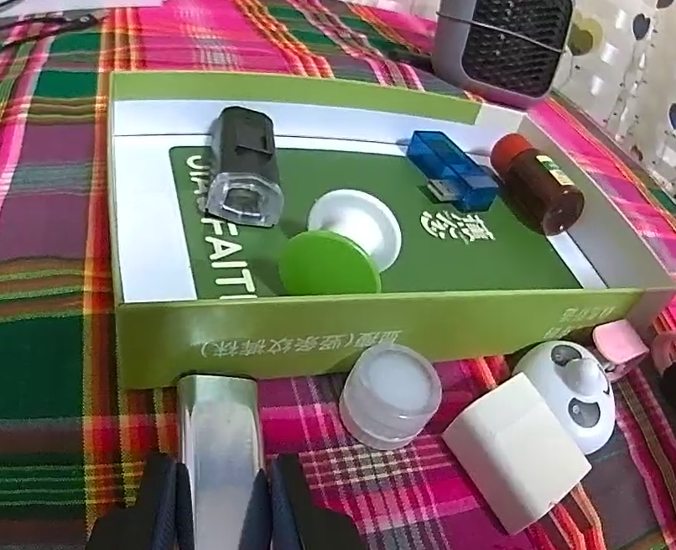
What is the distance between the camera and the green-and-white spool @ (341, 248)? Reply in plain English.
It's about 153 mm away.
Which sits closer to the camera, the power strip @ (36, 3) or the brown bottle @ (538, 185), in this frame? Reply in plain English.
the brown bottle
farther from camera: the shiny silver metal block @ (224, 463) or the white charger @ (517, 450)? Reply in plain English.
Probably the white charger.
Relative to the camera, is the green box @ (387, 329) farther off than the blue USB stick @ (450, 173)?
No.
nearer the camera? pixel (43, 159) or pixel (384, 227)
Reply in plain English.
Pixel (384, 227) sits closer.
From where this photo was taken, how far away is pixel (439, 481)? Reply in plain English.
Somewhere near 142 mm.
